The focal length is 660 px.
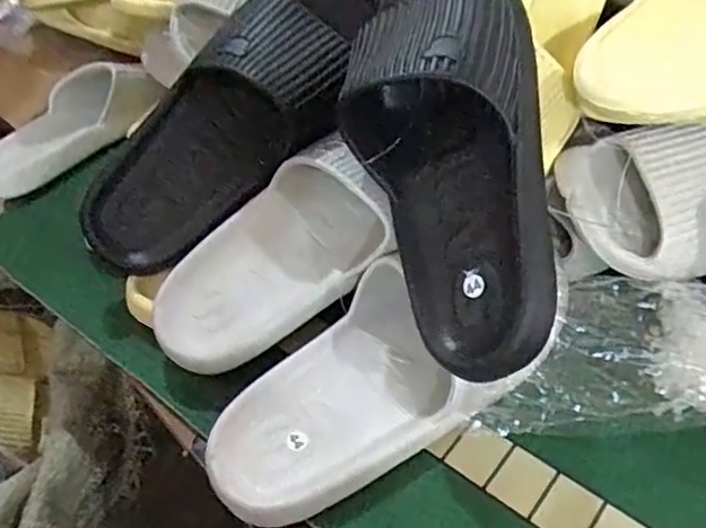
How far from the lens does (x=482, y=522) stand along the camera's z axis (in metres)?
0.396

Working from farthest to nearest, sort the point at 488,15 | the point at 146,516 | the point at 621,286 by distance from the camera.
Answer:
the point at 146,516, the point at 621,286, the point at 488,15

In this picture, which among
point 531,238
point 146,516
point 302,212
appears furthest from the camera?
point 146,516

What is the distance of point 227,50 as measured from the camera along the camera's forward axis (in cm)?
46.9

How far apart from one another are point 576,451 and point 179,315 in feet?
0.910

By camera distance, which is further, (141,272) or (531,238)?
(141,272)

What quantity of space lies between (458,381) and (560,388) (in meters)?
0.072

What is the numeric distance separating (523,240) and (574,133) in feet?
0.540

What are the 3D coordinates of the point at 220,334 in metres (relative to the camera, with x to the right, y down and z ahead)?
(-0.089, 0.048, 0.444)

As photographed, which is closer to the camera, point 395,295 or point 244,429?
point 244,429

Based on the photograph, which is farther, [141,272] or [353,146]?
[141,272]

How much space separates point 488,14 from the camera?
394 mm

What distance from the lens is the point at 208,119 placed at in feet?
1.599

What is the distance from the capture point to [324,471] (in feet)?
1.329

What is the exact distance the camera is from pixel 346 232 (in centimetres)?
48.1

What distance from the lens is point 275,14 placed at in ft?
1.587

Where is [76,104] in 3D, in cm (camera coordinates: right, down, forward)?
(-29.3, -16.9, 70.3)

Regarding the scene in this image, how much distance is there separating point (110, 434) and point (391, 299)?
0.308 meters

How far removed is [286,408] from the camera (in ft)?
1.382

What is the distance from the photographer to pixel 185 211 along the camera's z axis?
49.7 cm

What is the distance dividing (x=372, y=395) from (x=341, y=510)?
76 millimetres

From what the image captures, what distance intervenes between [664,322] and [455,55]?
225 mm

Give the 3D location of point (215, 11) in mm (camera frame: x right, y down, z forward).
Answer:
(-107, -196, 523)
